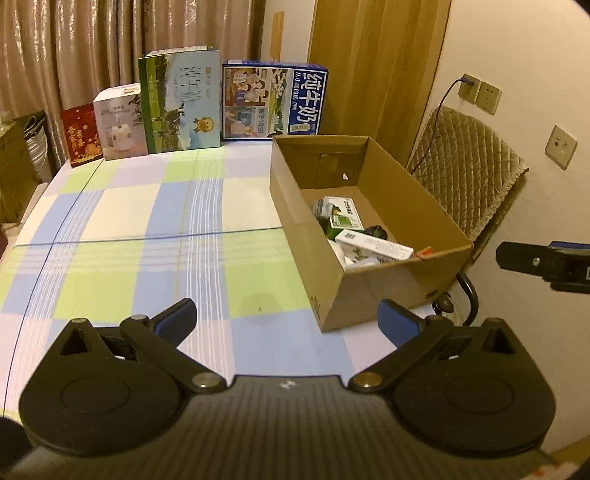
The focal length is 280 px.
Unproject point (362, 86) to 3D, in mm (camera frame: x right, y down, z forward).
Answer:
(248, -490, 799)

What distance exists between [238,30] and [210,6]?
228 mm

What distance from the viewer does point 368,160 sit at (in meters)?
0.568

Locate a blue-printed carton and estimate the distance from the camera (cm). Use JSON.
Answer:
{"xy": [274, 105], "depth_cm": 69.6}

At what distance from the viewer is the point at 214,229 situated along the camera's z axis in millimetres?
490

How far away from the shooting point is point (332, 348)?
0.343 m

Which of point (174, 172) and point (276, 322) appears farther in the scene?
point (174, 172)

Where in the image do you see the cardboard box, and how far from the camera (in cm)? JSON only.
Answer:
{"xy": [372, 284], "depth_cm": 29.9}

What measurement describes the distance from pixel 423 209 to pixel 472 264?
581 mm

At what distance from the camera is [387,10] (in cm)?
61.3

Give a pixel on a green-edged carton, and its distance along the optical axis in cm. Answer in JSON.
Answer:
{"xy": [180, 103], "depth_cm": 59.6}

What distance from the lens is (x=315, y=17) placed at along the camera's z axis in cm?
61.1

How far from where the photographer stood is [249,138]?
0.755m

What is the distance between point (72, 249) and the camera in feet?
1.335

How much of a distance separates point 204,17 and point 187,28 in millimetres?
108

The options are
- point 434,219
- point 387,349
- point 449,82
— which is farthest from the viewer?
point 449,82

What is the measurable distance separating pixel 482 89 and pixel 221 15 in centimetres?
133.1

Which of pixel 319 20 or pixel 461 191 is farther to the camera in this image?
pixel 461 191

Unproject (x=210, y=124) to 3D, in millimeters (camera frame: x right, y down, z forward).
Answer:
(-204, -289, 663)

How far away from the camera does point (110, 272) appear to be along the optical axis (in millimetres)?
390
